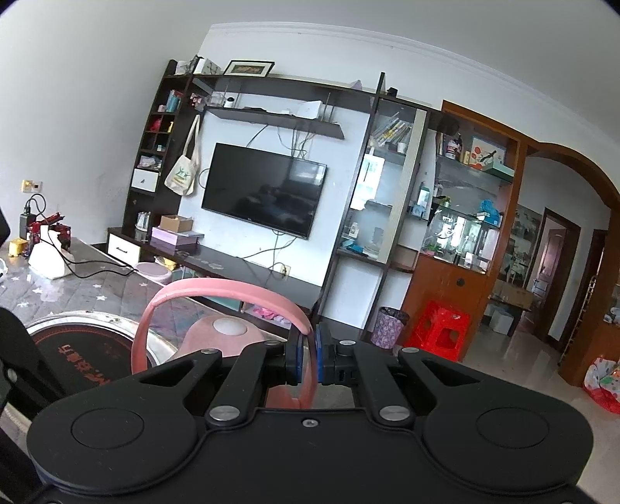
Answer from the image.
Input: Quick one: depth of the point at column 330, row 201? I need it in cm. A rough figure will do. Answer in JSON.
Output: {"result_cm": 241}
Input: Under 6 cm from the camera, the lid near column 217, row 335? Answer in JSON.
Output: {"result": false}
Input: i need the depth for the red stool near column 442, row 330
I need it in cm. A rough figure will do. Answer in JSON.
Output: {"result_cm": 202}
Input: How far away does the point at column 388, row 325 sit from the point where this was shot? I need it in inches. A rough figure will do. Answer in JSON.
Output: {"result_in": 84}
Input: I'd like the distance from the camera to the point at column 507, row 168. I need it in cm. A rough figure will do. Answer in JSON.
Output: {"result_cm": 218}
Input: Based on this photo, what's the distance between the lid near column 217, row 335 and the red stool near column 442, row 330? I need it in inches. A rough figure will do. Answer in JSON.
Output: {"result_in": 87}
